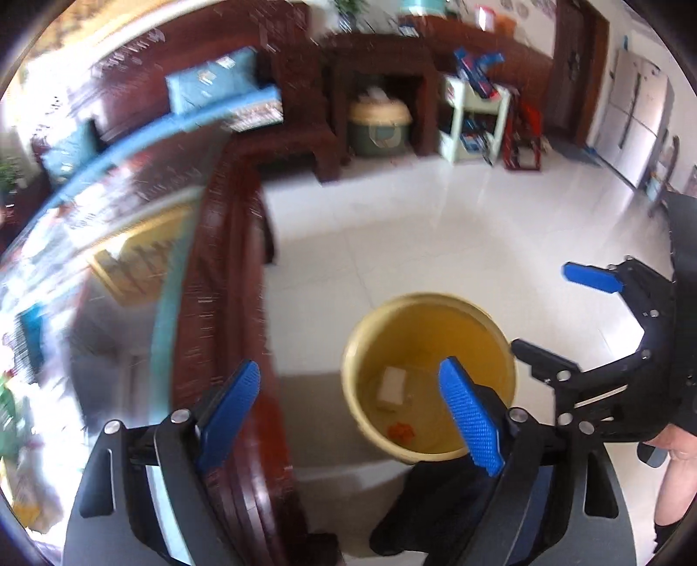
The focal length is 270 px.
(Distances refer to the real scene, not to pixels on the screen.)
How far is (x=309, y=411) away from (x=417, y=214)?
0.834 metres

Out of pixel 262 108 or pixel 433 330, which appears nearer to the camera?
pixel 433 330

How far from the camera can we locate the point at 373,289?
0.816 meters

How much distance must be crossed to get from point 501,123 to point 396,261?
118.6 cm

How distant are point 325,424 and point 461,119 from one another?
4.872ft

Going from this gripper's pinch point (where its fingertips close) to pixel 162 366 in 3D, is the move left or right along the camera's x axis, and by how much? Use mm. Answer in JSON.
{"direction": "left", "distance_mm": 120}

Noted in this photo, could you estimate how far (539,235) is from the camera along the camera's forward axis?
3.208 ft

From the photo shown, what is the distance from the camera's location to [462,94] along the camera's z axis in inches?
39.03

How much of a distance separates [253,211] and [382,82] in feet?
3.944

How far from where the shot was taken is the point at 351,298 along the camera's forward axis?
2.624 feet

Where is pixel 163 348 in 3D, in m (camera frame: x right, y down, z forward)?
(-0.125, 0.039, 0.144)

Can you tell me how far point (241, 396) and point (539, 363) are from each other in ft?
0.529

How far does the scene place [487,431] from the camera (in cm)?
6.4

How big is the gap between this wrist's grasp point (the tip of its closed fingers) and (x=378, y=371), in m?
0.475

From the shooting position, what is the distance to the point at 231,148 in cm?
52.2

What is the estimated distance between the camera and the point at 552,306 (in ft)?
2.472

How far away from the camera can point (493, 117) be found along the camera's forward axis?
1.213 meters

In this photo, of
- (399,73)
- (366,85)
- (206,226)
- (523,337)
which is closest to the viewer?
(206,226)

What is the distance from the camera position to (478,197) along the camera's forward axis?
1.136m

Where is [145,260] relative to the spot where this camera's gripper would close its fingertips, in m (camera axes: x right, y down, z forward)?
(-0.192, -0.063, 0.067)

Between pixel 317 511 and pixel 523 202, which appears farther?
pixel 523 202

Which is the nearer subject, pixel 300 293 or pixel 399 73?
pixel 300 293

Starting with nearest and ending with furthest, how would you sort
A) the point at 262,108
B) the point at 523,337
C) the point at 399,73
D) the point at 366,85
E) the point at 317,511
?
1. the point at 317,511
2. the point at 523,337
3. the point at 262,108
4. the point at 399,73
5. the point at 366,85

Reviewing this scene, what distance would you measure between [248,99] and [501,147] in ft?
4.941

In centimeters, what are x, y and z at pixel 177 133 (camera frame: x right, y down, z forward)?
(-43.3, -39.5, 48.2)

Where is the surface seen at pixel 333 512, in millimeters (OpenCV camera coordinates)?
(-36, 499, 448)

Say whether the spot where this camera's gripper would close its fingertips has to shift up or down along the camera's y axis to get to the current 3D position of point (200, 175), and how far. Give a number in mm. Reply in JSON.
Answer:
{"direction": "up", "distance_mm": 188}
